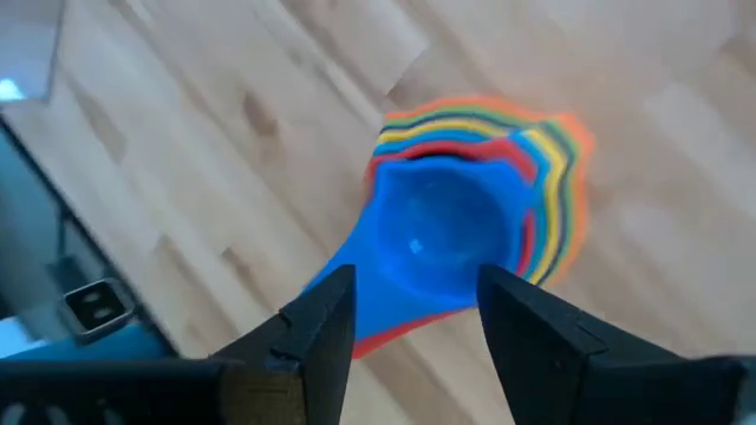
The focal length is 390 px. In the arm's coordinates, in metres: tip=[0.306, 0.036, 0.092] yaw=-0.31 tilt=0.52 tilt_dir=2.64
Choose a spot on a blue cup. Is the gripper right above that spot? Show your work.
Blue cup: pixel (443, 230)
Going straight down, the gripper lands at: (463, 243)
Offset right in the picture ≈ -0.008 m
Offset up in the picture ≈ 0.004 m
Picture right, in the arm's axes = (cos(yaw), sin(yaw)) = (cos(-0.31), sin(-0.31)) = (0.952, -0.305)
Picture up, in the arm's axes = (-sin(yaw), cos(yaw)) = (0.305, 0.952)
Move = offset right · picture right + offset up · picture up = -0.008 · (0.952, -0.305) + 0.004 · (0.305, 0.952) = (-0.006, 0.006) m
New position = tip + move = (0.306, 0.036) + (-0.006, 0.006) = (0.300, 0.042) m
Length of the move = √((-0.006)² + 0.006²) = 0.008 m
Lined up (within 0.02 m)? 0.008 < 0.02, so yes
